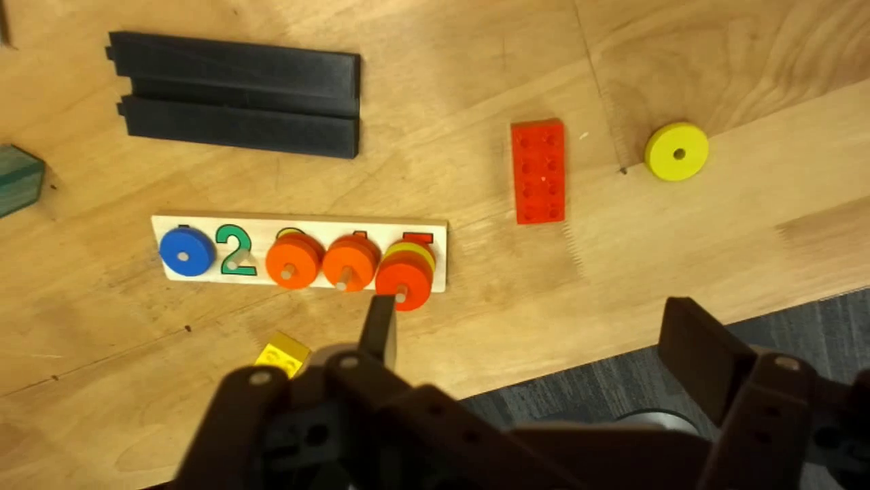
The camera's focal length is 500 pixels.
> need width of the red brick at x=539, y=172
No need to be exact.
0.03 metres, roughly.
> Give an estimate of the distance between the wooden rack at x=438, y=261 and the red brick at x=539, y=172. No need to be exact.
Somewhere around 0.09 metres.
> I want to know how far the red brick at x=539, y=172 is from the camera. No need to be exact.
I'd say 0.31 metres.
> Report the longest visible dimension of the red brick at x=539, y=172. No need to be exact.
It comes to about 0.07 metres.
